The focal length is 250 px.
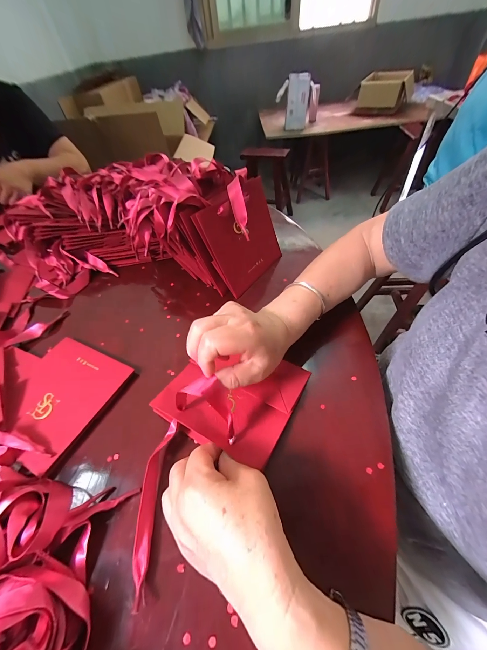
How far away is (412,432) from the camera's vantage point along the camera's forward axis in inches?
10.37

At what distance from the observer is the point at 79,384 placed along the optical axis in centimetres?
33.0

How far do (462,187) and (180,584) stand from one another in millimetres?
410

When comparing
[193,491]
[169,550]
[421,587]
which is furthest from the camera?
[421,587]

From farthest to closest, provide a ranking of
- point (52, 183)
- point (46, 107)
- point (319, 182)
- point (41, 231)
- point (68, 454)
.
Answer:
point (319, 182) → point (46, 107) → point (52, 183) → point (41, 231) → point (68, 454)

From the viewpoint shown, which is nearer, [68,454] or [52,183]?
[68,454]

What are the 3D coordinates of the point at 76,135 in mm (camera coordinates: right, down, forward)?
(-785, -890, 1177)

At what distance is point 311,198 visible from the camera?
98.83 inches

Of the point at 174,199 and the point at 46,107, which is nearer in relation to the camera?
the point at 174,199

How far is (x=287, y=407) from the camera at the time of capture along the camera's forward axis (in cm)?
27.5

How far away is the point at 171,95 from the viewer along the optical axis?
204.0 cm

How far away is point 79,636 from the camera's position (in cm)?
18.4

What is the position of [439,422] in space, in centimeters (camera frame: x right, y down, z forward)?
(17.9, 8.9, 22.9)

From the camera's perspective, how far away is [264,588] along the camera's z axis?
15.0 cm

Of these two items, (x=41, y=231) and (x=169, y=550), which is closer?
(x=169, y=550)

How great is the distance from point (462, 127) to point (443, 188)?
77.5 centimetres

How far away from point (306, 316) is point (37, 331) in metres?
0.410

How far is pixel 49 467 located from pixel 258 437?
223 millimetres

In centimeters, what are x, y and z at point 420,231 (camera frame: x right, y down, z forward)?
(18.1, -9.6, 25.6)

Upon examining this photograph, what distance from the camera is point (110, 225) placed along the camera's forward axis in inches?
19.22

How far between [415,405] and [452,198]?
0.647 feet

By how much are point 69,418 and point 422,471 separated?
1.306ft

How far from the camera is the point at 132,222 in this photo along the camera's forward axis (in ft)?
1.293
